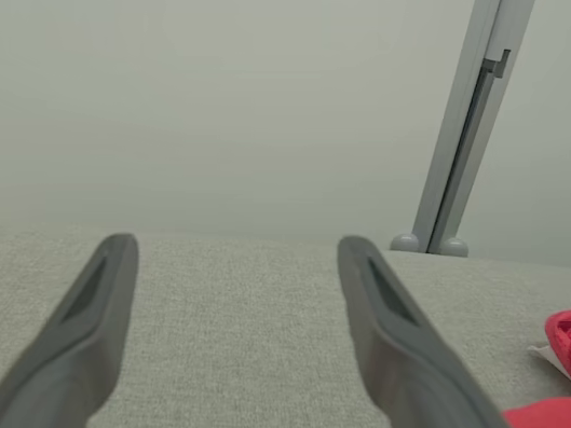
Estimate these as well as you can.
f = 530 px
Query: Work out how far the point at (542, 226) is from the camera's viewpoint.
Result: ~76.9 centimeters.
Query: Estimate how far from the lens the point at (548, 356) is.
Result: ~32.9 centimeters.
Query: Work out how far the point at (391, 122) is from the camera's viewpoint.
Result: ~69.2 centimeters.
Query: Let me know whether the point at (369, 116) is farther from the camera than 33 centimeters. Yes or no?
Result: Yes.
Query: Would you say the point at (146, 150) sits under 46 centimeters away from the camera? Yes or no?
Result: No.
